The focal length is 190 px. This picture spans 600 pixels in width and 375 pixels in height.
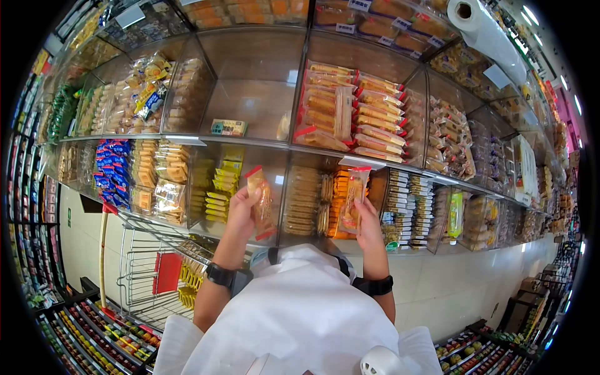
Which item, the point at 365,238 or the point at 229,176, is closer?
the point at 365,238

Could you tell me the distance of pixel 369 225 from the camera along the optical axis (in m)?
0.360

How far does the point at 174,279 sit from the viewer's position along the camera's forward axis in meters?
0.730

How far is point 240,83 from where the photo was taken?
55.1cm

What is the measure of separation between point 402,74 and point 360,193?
0.402 metres

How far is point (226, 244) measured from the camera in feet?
1.118

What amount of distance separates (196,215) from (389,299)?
65.8 cm

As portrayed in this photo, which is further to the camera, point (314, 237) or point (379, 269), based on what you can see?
point (314, 237)

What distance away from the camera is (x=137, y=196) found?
527 mm

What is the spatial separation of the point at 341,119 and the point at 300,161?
29.4 cm

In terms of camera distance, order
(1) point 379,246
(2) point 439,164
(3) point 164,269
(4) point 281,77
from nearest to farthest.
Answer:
(1) point 379,246, (2) point 439,164, (4) point 281,77, (3) point 164,269

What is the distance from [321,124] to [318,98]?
74mm

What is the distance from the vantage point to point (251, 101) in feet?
1.832

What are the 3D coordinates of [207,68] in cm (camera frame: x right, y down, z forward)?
(-28.5, -38.3, 46.0)

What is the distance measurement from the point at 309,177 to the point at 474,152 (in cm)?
61.6

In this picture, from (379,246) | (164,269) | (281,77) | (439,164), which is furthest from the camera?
(164,269)

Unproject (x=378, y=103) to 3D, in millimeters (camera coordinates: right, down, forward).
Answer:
(208, -231, 435)

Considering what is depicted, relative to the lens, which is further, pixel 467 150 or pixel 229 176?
pixel 229 176

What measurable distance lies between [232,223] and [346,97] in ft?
1.235

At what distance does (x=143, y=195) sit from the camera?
0.521 m

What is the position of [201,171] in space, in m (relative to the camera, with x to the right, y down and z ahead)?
(-0.356, -0.074, 0.641)

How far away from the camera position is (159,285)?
63.8 cm

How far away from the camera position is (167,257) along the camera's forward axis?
67.8 cm
